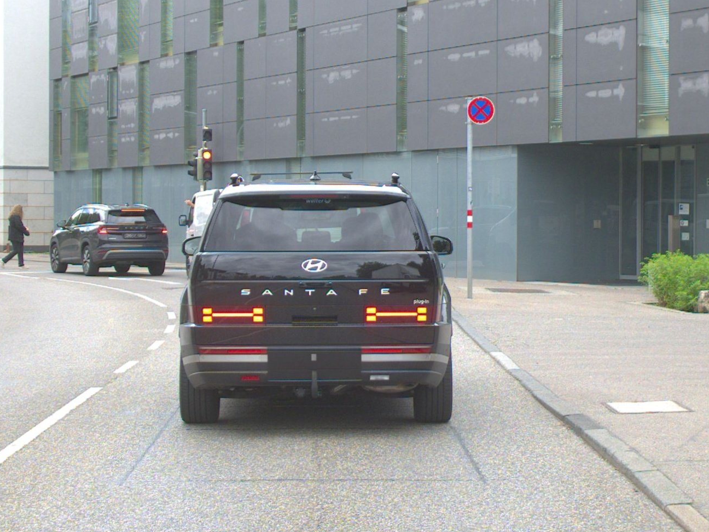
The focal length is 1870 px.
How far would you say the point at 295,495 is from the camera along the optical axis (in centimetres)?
990

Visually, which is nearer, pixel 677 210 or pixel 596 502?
pixel 596 502

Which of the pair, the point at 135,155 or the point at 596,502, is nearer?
the point at 596,502

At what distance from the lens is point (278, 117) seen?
49.4 metres

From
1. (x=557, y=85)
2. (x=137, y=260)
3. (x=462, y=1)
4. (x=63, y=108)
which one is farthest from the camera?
(x=63, y=108)

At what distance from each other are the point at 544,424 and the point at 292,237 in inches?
92.2

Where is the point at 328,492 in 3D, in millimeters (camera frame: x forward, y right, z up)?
(10196, -140, -1219)

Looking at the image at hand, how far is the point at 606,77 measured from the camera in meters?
35.3

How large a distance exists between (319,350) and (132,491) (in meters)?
2.12

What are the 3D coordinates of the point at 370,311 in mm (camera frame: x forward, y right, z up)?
(12046, 101, -291)

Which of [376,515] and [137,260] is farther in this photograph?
[137,260]

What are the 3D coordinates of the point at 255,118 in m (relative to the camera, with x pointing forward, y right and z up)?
(51.03, -2.71, 3.99)

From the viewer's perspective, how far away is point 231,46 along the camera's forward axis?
52406 millimetres

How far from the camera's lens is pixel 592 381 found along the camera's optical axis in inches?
639

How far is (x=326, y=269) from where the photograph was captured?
11864mm

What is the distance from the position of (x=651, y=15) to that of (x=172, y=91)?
83.6 ft

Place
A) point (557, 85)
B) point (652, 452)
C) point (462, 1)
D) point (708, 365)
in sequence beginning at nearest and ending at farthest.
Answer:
point (652, 452) → point (708, 365) → point (557, 85) → point (462, 1)

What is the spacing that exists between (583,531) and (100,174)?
182 feet

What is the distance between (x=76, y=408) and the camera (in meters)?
14.4

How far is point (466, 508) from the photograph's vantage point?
9611mm

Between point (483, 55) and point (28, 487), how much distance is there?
30.0 metres

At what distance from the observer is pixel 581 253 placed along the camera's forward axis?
126 feet

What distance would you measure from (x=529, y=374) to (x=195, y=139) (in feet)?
127
